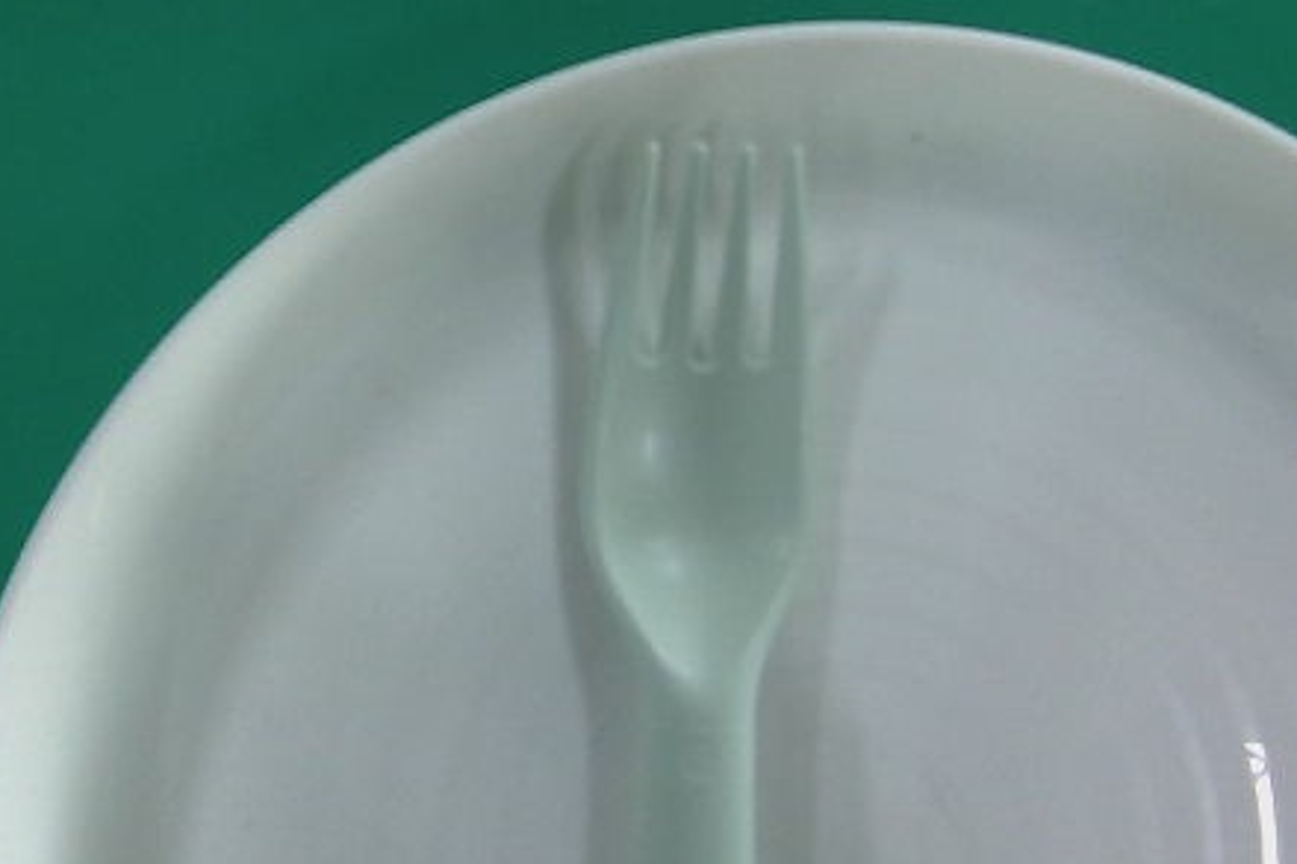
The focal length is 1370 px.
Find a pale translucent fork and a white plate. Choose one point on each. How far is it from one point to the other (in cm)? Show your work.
Pale translucent fork: pixel (694, 502), depth ≈ 15.2 cm
White plate: pixel (1148, 673), depth ≈ 15.4 cm
Difference in the image plane ≈ 5.5 cm
Depth difference = 15.4 - 15.2 = 0.2 cm
Total distance = sqrt(difference in the image plane^2 + depth difference^2) = sqrt(5.5^2 + 0.2^2) = 5.5 cm
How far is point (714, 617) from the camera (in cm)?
15.1
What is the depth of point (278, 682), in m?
0.150
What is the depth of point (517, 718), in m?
0.151
